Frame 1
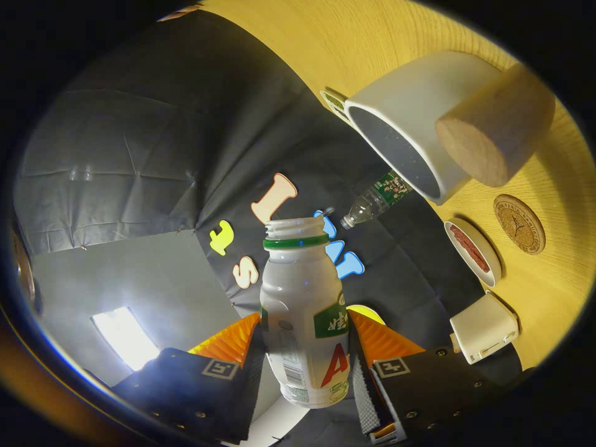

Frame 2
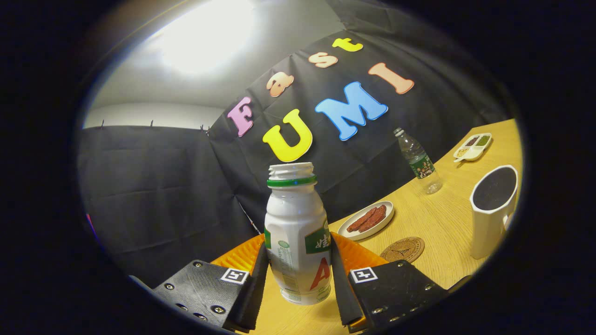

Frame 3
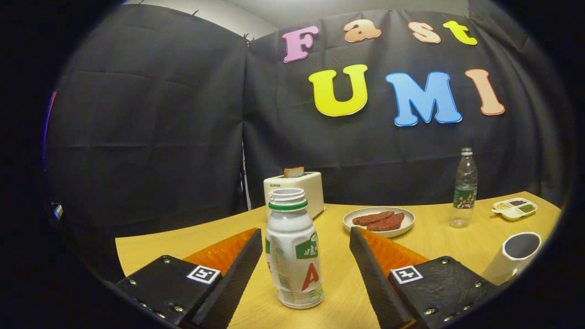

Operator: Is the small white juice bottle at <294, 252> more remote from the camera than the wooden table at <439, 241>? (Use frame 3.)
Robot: No
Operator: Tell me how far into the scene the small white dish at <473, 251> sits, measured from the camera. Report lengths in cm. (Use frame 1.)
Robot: 33 cm
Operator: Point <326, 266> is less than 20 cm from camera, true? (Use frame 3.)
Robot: No
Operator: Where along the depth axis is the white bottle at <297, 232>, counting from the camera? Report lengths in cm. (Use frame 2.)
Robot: 10 cm
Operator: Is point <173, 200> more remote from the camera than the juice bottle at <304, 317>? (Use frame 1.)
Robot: Yes
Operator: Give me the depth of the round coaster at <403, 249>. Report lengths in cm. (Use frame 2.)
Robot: 19 cm
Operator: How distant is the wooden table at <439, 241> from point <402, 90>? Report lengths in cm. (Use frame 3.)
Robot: 74 cm
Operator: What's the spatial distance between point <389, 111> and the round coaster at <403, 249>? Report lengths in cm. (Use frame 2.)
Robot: 76 cm
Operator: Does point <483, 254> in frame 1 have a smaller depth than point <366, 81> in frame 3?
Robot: Yes
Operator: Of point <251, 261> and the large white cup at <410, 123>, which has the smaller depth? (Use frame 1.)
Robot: The large white cup at <410, 123>
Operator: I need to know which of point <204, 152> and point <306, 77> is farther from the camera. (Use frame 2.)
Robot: Point <204, 152>
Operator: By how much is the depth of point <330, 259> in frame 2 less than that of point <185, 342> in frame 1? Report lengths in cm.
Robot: 93 cm
